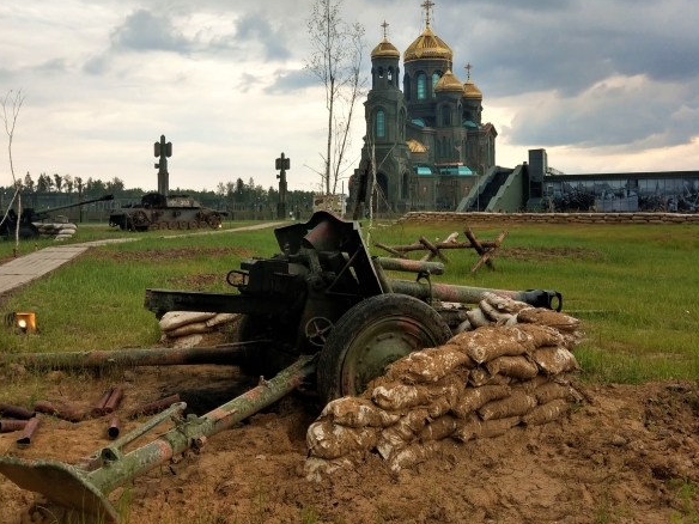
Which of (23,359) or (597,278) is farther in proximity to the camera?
(597,278)

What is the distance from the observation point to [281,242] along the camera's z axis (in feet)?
21.0

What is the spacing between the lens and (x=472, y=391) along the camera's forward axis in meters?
4.89

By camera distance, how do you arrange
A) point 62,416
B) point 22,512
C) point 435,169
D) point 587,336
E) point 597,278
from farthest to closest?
point 435,169, point 597,278, point 587,336, point 62,416, point 22,512

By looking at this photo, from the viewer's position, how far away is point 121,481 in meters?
3.73

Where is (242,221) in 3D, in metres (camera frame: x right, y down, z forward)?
(-7.37, -2.76, 53.76)

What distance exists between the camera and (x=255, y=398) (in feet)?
16.1

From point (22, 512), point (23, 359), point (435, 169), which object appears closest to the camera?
point (22, 512)

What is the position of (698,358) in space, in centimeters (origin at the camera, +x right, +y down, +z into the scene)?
(330, 91, 736)

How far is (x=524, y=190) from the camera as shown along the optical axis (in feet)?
169

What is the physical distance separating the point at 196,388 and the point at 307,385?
166cm

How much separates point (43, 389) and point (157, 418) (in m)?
2.66

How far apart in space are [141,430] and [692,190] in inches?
1841

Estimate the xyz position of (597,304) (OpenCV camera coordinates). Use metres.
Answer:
(3.63, 0.62, 11.37)

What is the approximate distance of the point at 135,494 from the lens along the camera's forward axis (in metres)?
4.14

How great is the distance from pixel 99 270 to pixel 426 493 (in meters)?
12.1

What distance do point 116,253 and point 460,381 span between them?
53.6ft

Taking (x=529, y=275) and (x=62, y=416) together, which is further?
(x=529, y=275)

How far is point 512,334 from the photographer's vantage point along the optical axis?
17.4ft

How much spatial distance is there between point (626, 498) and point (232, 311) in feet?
10.1

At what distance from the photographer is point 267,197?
76.3 m

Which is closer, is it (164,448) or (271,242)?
(164,448)

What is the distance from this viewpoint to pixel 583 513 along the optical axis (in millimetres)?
3927
